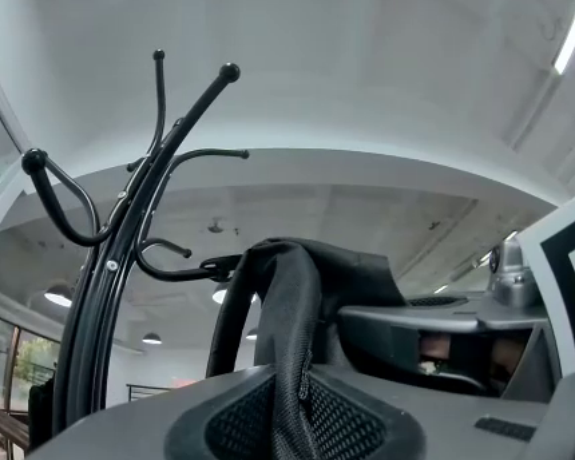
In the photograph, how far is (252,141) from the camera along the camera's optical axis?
95.3 cm

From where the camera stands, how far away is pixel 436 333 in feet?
0.27

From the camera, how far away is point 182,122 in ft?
0.65

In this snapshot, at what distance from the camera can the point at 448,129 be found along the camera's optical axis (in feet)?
4.01

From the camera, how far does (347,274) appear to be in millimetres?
138

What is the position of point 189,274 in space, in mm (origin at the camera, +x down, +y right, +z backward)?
(49, -113, -213)

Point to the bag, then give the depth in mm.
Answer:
(296,330), 101 mm

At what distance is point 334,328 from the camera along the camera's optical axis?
0.425ft

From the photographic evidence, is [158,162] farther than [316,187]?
No

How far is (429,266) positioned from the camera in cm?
448.0

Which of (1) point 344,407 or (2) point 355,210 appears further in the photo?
(2) point 355,210

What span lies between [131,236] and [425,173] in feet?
4.48

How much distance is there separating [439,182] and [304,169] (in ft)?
2.90

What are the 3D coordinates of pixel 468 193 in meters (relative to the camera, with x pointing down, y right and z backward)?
(-0.322, 1.306, -1.199)

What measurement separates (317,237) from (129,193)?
3.52 m

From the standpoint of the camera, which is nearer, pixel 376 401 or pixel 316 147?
pixel 376 401

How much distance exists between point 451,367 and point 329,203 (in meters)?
3.17

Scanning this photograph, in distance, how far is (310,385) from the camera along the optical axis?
8.1 cm
